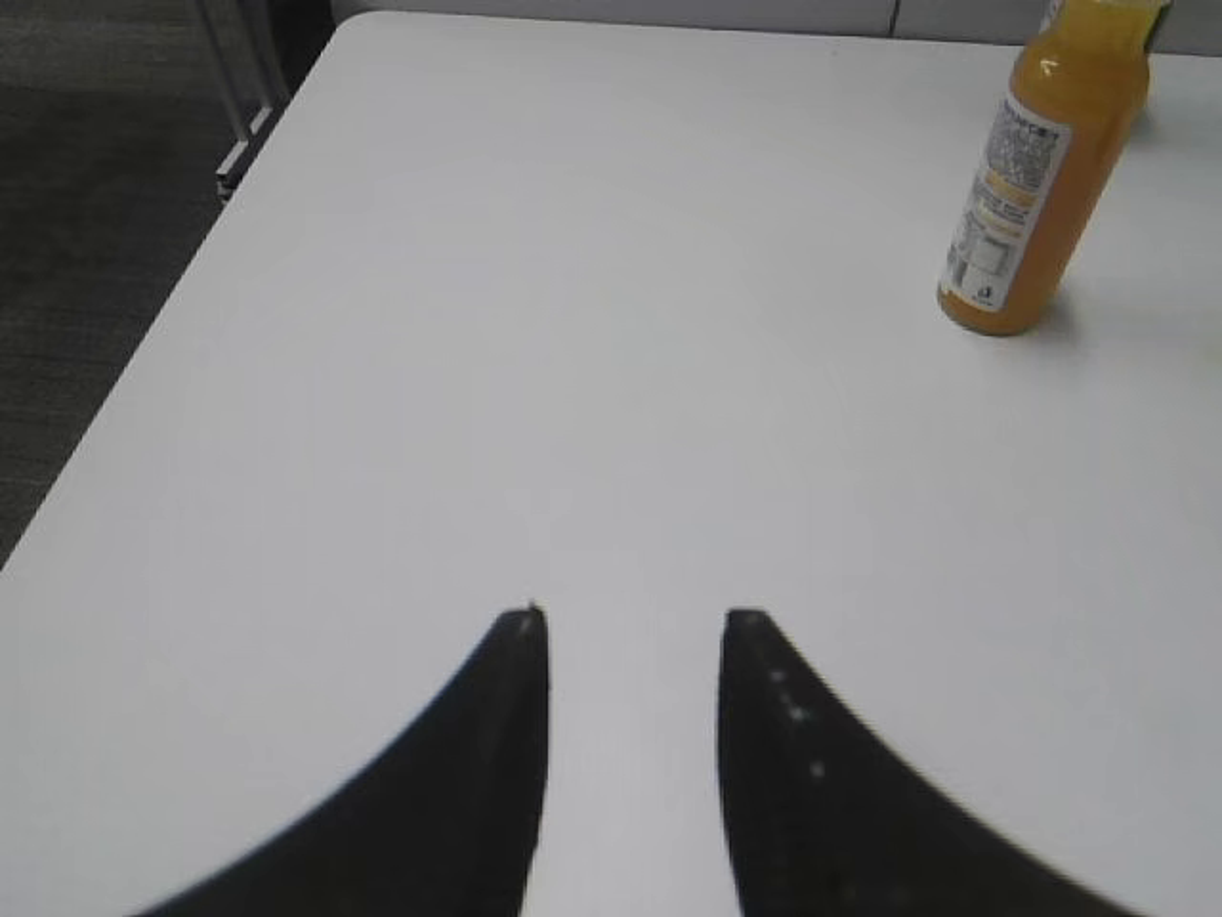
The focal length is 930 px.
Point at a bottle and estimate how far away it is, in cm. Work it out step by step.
Position in the image: (1079, 81)
Opposite edges: (990, 136), (1107, 179)
Size in pixels = √((1107 - 990)² + (179 - 136)²) = 125 px
Real size ≈ 5.1 cm
Depth = focal length · real size / size in pixels = 930 · 5.1 / 125 = 37.9 cm
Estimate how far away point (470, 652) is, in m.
0.376
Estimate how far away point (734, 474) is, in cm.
42.6
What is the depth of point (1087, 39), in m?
0.365
